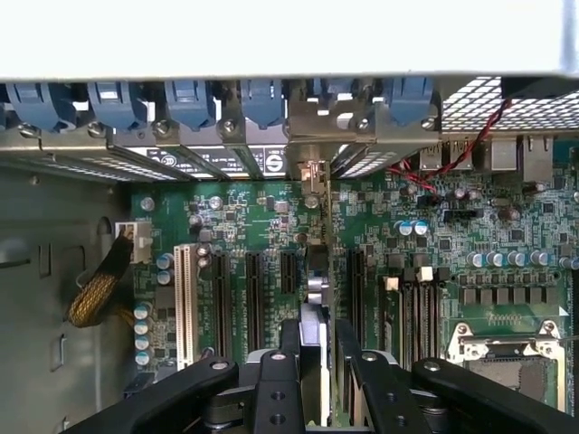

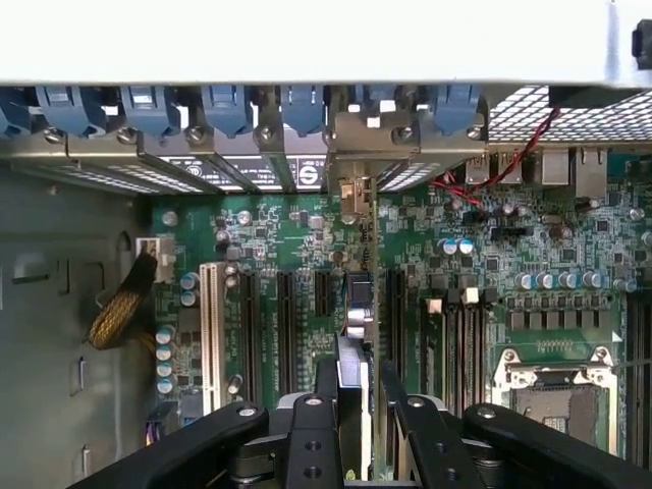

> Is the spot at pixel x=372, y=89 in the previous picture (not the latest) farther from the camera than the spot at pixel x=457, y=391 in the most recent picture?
nope
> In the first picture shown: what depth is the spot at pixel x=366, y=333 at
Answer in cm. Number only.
22.0
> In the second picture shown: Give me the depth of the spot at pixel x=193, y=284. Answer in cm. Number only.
22.0
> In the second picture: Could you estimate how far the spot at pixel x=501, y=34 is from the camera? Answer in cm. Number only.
7.5
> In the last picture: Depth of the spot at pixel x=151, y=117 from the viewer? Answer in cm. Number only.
10.5
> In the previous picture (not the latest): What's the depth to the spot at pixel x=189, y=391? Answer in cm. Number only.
8.8
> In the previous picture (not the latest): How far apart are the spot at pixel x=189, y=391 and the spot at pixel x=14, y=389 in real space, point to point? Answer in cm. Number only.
9.3
